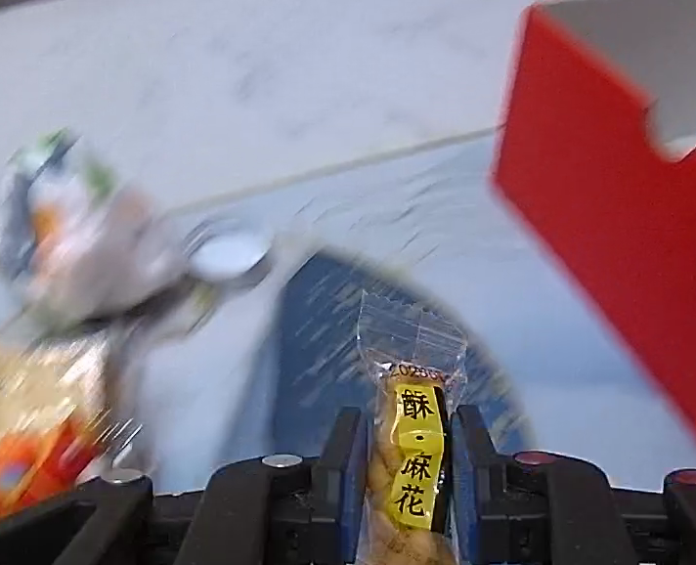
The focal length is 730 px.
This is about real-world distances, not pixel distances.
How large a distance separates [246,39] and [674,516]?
0.463 metres

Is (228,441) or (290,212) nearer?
(228,441)

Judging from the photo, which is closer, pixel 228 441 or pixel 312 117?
pixel 228 441

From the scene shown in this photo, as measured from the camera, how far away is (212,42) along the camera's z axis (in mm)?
484

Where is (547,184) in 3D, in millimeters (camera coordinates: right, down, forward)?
(94, -46, 334)

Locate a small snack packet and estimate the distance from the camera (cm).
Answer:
(410, 460), 13.7 cm

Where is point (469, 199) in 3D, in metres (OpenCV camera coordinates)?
(0.063, -0.043, 0.378)

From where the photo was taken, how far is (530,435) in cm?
28.2

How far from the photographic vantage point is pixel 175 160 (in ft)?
1.294

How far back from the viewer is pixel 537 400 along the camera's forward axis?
29.3cm

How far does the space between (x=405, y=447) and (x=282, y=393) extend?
0.528 ft

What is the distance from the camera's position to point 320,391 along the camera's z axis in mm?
294

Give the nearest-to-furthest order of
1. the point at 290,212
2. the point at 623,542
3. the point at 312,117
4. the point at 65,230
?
the point at 623,542
the point at 65,230
the point at 290,212
the point at 312,117

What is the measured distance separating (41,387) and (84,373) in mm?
16

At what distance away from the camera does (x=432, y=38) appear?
1.632 ft

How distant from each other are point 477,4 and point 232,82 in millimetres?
216

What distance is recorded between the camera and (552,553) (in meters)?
0.076

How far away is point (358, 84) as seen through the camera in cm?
45.1
